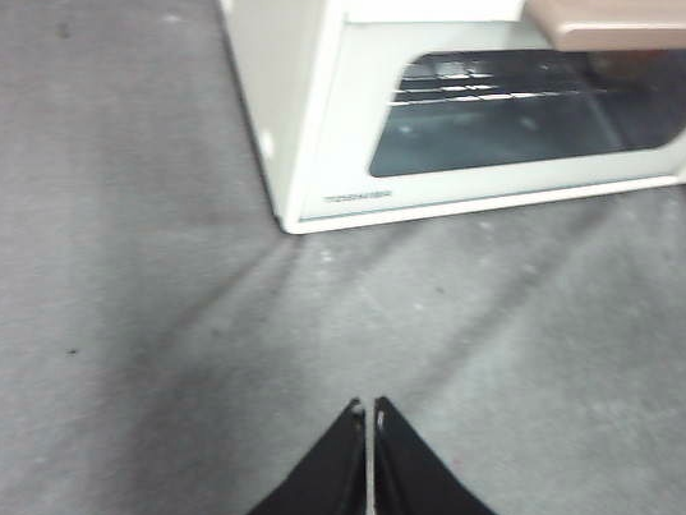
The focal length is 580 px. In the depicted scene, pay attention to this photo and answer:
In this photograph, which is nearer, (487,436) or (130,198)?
(487,436)

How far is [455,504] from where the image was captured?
0.08 metres

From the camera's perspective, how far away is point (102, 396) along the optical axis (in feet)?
0.99

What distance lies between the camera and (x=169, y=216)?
0.37 metres

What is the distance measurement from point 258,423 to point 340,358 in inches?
2.34

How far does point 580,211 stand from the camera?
0.44 meters

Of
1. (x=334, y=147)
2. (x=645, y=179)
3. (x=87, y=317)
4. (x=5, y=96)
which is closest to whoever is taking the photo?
(x=334, y=147)

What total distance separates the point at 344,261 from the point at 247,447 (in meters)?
0.13

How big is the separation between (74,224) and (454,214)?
0.801 ft

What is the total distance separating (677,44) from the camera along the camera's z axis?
0.24 meters

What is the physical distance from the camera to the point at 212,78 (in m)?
0.43

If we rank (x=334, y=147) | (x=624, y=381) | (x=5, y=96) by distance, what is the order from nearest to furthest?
(x=334, y=147) → (x=624, y=381) → (x=5, y=96)

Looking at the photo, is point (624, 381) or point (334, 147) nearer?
point (334, 147)

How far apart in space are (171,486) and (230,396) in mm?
52

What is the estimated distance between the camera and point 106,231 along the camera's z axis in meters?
0.35

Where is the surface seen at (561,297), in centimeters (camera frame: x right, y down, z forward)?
(15.0, 2.7, 39.2)

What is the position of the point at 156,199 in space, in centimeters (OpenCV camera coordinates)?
(-11.6, -3.6, 37.0)

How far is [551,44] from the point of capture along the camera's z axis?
0.23 m

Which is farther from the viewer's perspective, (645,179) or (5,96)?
(645,179)

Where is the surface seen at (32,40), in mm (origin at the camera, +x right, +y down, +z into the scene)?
(-214, -150, 418)

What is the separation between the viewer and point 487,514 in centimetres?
7.5

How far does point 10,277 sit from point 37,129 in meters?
0.11

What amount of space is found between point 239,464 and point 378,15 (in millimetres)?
221
